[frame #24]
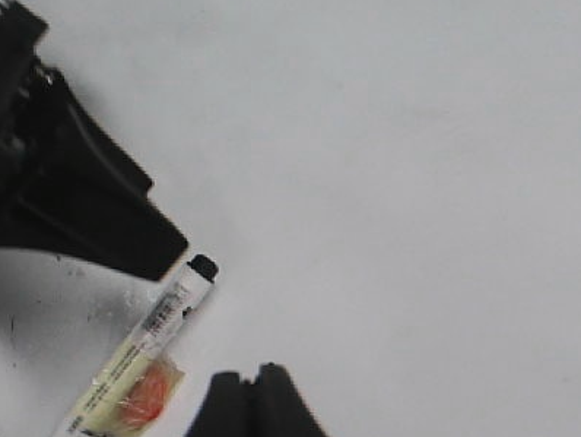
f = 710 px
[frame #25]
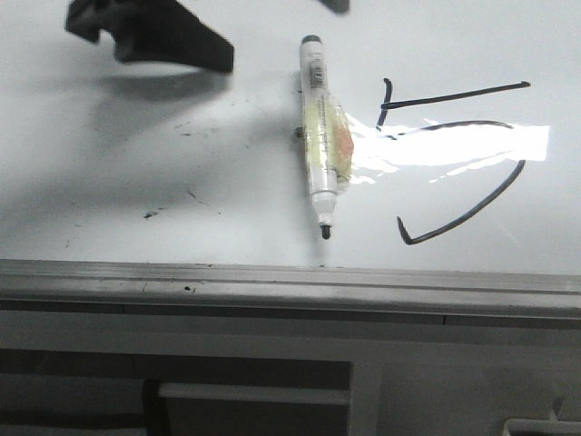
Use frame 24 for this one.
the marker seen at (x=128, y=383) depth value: 32.5 cm
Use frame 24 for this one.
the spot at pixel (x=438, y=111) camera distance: 34.0 cm
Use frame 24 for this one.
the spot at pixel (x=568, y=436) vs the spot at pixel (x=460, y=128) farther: the spot at pixel (x=460, y=128)
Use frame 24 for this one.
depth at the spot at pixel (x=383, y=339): 31.5 cm
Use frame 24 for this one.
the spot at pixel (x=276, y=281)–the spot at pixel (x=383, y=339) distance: 5.8 cm
